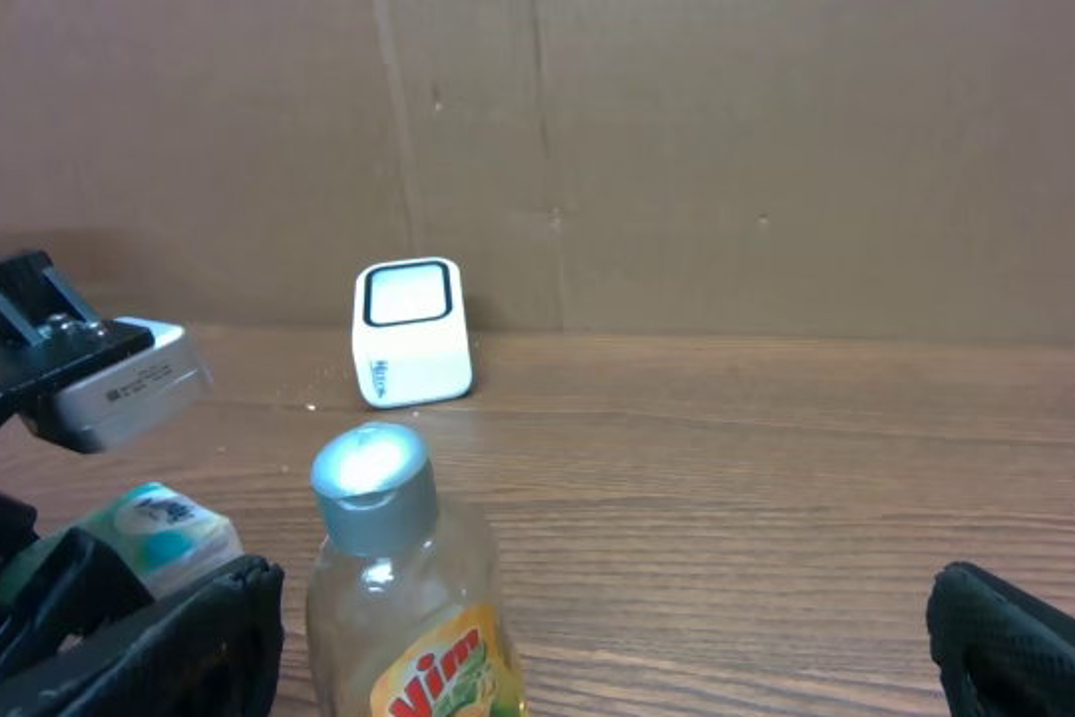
If I crop a thin strip at a time from the left side, which of the pale green packet at (174, 538) or the bottle at (413, 654) stays in the picture longer? Return JSON. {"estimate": "the bottle"}
With the camera looking straight north, which compass direction, east or west, leads from the pale green packet at (174, 538) toward the bottle at (413, 654)? Return JSON. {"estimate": "east"}
A rope from the camera is just long enough to reach the white barcode scanner. Would it reach the bottle at (413, 654) too? Return JSON. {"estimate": "yes"}
Under the convention that brightness falls off with distance from the lens in a depth image, which object shows up more dimly, the white barcode scanner or the pale green packet at (174, 538)? Return JSON. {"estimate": "the white barcode scanner"}
